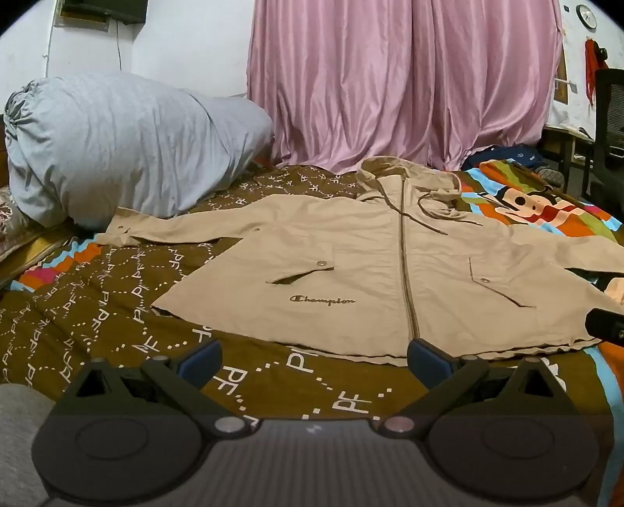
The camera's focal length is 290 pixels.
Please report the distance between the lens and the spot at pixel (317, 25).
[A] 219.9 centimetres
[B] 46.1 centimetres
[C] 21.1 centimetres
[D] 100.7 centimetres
D
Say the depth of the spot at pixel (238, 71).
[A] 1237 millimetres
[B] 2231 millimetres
A
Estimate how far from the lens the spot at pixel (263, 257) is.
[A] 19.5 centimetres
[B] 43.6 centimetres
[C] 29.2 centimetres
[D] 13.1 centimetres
B
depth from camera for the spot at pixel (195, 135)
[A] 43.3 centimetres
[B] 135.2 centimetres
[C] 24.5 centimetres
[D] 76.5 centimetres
D
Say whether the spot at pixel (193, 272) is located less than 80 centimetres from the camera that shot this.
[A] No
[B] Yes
B
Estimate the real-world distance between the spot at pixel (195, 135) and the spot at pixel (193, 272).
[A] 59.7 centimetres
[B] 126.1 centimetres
A
